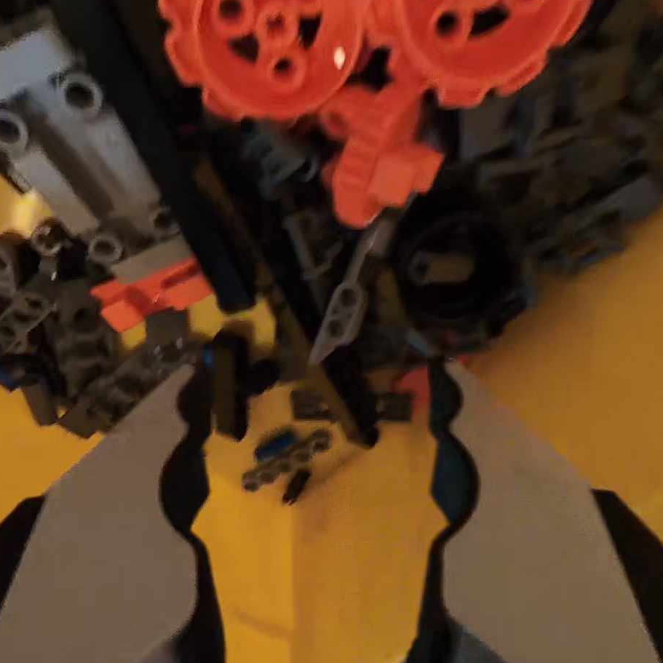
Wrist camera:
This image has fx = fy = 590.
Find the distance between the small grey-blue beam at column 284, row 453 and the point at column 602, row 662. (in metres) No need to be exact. approx. 0.14 meters
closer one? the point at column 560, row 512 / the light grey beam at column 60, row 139 the point at column 560, row 512
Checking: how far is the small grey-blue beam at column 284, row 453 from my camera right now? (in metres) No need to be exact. approx. 0.20 meters
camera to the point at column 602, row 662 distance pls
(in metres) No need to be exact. approx. 0.06 meters
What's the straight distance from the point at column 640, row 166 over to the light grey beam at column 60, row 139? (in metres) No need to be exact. approx. 0.13 meters
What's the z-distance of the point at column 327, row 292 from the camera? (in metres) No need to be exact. approx. 0.15 meters
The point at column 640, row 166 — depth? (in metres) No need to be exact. approx. 0.14 meters
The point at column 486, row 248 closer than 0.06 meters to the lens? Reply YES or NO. NO
